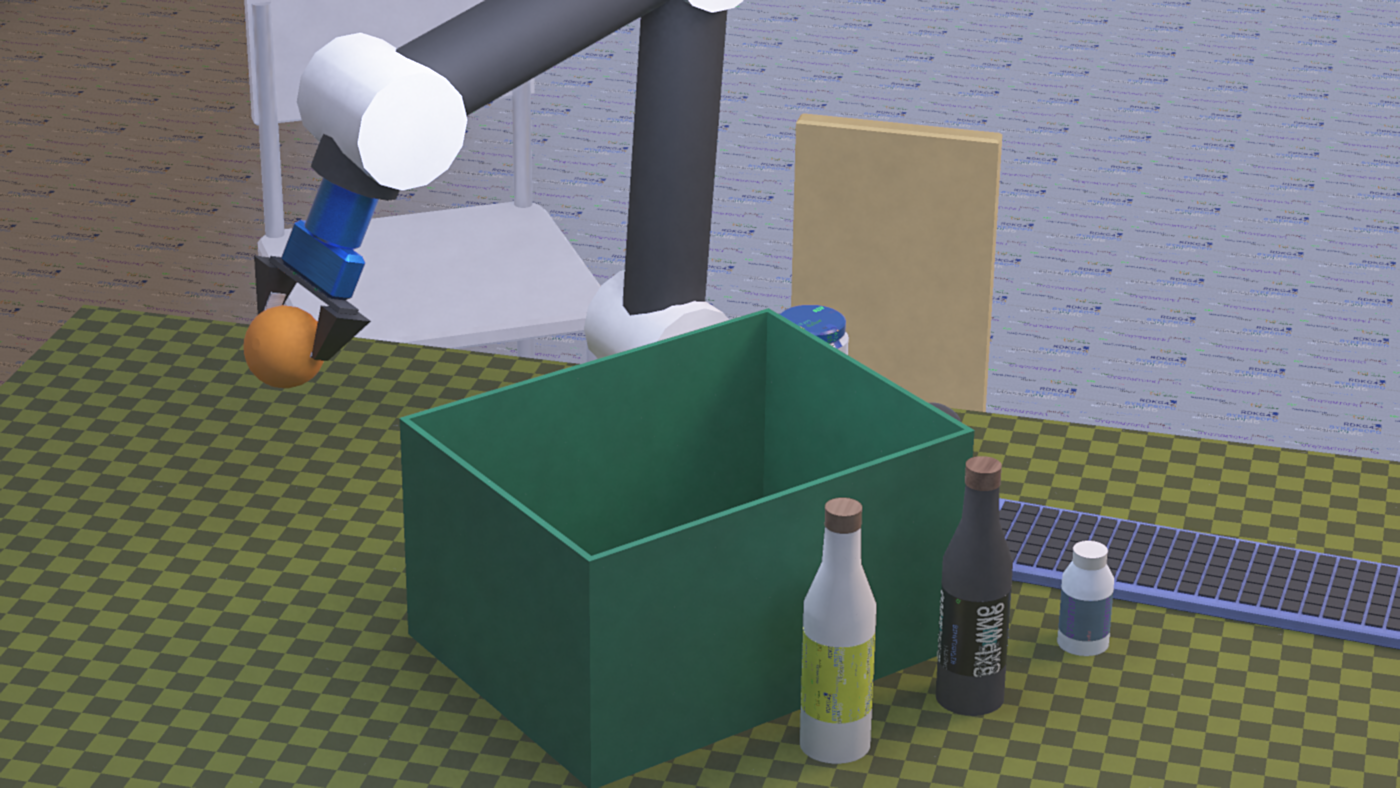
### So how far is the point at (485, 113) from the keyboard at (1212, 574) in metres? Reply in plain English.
The distance of the point at (485, 113) from the keyboard at (1212, 574) is about 3.51 metres.

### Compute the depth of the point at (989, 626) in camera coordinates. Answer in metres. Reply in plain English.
The estimated depth of the point at (989, 626) from the camera is 2.53 metres.

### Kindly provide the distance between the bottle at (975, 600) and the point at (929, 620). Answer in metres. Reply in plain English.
Measured in 3D, the distance from the bottle at (975, 600) to the point at (929, 620) is 0.12 metres.

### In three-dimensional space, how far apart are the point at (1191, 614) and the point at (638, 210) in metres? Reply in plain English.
The straight-line distance between the point at (1191, 614) and the point at (638, 210) is 0.66 metres.

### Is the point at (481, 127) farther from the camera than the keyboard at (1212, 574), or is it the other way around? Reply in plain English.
In terms of distance to the camera, between the point at (481, 127) and the keyboard at (1212, 574) the larger belongs to the point at (481, 127).

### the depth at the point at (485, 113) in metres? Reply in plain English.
Seen from the camera, the point at (485, 113) lies at a depth of 6.06 metres.

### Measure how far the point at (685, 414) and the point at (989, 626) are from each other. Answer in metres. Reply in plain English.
From the point at (685, 414) to the point at (989, 626) it is 0.40 metres.

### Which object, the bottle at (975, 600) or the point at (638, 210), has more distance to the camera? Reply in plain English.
Of the bottle at (975, 600) and the point at (638, 210), the one farther from the camera is the point at (638, 210).

